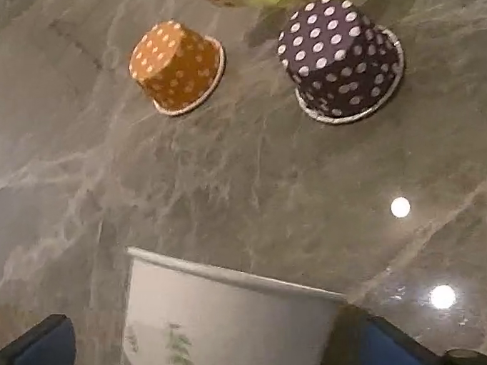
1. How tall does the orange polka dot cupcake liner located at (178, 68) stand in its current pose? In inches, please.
Roughly 1.1 inches.
